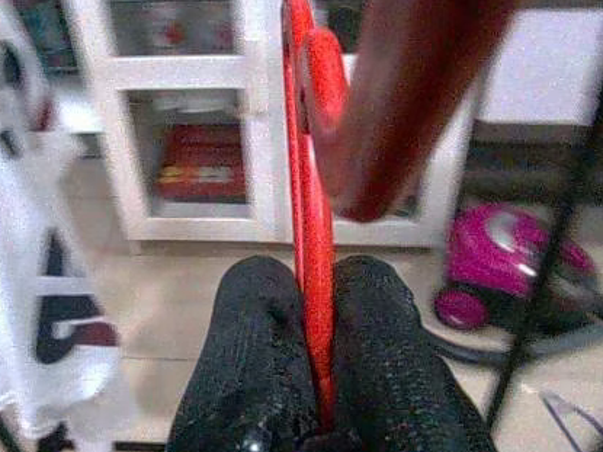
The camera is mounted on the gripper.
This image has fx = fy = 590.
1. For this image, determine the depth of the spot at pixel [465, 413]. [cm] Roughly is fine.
7 cm
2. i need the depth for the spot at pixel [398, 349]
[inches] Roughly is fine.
3 in
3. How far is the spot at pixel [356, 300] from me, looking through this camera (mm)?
79 mm
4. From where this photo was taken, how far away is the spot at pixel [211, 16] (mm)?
1059 mm
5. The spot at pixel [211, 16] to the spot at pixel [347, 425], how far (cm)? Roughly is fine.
109 cm
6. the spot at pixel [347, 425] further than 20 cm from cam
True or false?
false
